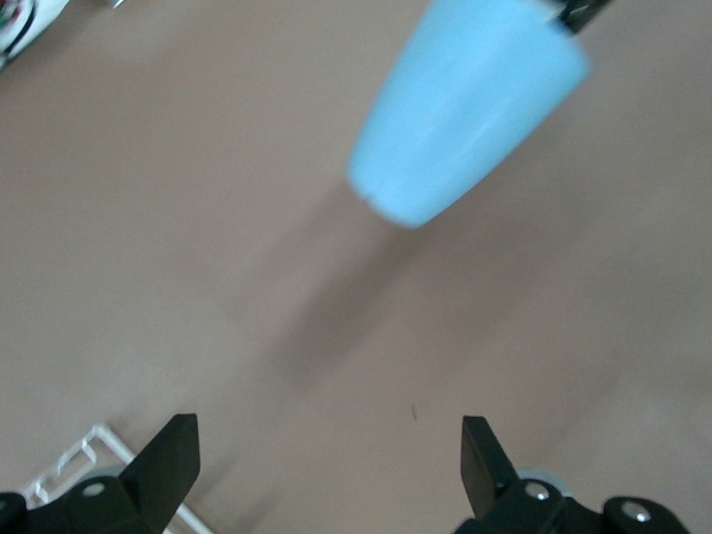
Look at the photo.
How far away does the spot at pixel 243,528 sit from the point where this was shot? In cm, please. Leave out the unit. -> 57.0
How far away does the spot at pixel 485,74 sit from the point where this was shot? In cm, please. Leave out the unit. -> 26.4
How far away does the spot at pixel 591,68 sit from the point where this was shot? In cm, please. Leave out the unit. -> 60.9
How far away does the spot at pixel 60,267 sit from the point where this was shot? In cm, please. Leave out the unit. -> 56.1
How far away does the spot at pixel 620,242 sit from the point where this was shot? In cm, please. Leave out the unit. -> 60.7
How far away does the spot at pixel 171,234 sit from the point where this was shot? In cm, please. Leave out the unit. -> 57.1
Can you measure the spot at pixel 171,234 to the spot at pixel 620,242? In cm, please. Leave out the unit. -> 60.0
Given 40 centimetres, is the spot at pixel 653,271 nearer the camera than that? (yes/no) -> No.
